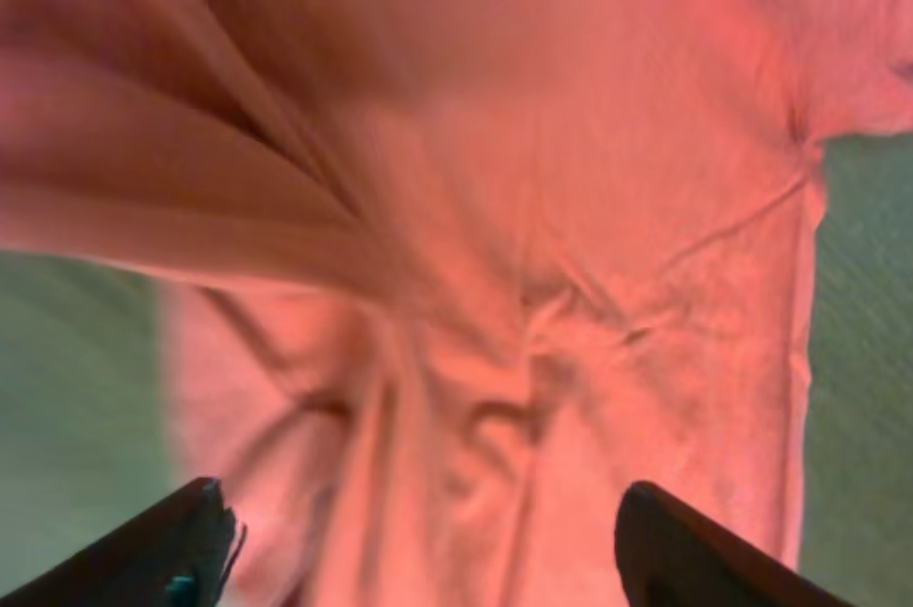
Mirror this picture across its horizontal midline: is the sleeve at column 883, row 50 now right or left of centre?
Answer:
right
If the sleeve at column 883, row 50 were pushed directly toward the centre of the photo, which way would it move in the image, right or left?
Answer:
left
